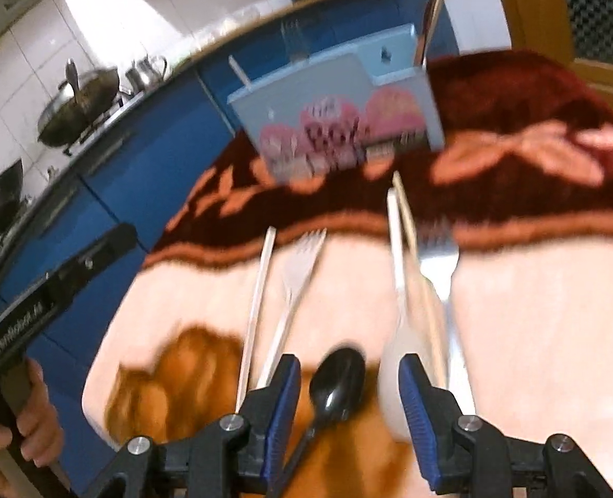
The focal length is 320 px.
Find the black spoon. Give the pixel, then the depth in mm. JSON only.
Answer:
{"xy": [338, 384], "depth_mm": 136}

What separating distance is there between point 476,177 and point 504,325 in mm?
124

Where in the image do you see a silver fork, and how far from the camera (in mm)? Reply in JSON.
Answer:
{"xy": [442, 264], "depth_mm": 167}

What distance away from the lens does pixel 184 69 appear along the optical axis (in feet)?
2.176

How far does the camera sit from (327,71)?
0.799 ft

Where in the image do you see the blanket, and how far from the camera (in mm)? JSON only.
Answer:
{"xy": [581, 316], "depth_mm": 109}

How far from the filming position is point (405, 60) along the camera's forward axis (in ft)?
0.870

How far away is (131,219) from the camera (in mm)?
724

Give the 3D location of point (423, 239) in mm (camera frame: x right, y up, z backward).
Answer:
(71, 7, -187)

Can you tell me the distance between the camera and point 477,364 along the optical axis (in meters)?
0.125

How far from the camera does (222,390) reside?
189mm

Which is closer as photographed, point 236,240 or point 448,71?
point 236,240

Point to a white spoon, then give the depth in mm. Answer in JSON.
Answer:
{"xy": [401, 285], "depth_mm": 172}

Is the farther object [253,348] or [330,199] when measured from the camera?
[330,199]

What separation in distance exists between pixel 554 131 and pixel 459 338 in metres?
0.241

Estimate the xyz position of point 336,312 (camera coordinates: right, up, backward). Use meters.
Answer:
(0.018, -0.038, -0.188)

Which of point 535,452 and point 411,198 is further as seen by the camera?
point 411,198

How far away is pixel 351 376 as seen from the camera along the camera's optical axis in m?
0.138

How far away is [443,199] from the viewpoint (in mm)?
209

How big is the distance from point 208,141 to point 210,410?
0.743 metres
